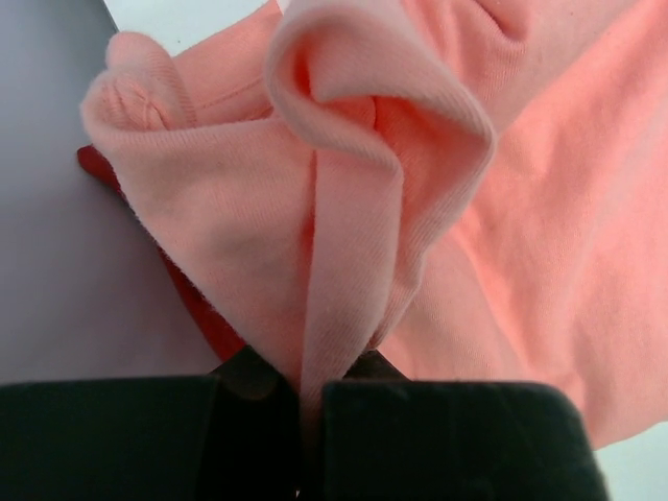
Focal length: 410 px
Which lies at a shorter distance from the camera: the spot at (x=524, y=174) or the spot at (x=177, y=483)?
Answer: the spot at (x=177, y=483)
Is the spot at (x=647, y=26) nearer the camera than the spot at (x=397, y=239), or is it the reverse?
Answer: the spot at (x=397, y=239)
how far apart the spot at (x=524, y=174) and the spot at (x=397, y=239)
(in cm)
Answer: 10.8 cm
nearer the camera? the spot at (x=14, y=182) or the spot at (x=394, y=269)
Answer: the spot at (x=394, y=269)
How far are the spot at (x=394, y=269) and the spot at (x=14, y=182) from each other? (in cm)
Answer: 16.1 cm
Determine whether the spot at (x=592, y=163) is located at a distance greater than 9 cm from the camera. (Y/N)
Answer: Y
